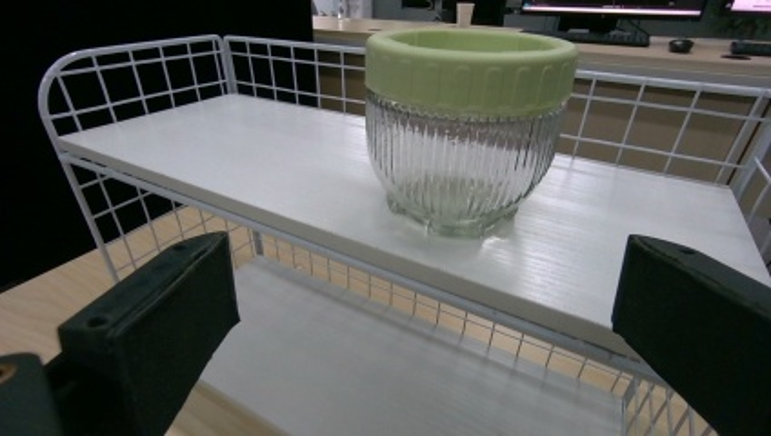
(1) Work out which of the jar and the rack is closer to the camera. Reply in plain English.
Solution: Should be the jar.
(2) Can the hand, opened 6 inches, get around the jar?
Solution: Yes
